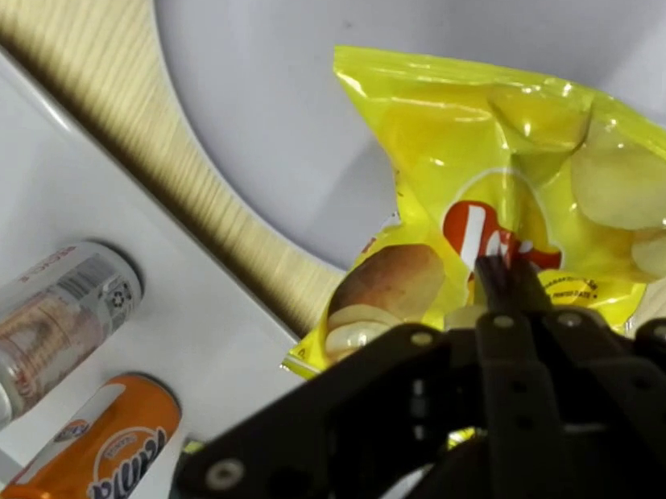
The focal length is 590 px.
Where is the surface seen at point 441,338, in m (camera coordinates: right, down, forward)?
(0.023, 0.019, 0.123)

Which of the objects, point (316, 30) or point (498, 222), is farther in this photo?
point (316, 30)

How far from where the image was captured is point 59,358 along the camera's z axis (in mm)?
310

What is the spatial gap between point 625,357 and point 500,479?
0.043 m

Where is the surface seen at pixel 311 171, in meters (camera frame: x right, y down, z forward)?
(-0.011, -0.040, 0.301)

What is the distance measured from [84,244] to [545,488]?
1.050 feet

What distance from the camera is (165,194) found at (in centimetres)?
33.9

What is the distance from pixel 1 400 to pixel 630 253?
272mm

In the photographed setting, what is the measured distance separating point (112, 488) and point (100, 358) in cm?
8.8

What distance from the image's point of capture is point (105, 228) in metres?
0.352

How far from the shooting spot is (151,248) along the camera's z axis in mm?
350

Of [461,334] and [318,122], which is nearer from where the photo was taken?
[461,334]

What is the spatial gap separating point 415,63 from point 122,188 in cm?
21.5

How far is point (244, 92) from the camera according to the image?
0.957ft

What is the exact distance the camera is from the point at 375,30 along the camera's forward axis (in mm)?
262

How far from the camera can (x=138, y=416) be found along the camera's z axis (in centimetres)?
38.3

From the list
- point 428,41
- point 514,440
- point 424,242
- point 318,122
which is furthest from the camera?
point 318,122

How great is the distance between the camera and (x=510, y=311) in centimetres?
13.0

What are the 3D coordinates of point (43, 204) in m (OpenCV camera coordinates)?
(-0.164, -0.026, 0.356)

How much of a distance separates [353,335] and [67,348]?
7.85 inches

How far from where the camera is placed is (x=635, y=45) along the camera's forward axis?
23.3 cm

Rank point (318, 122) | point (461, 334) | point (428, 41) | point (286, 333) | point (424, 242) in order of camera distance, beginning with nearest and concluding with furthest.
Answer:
point (461, 334)
point (424, 242)
point (428, 41)
point (318, 122)
point (286, 333)

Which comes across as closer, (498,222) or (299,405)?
(299,405)
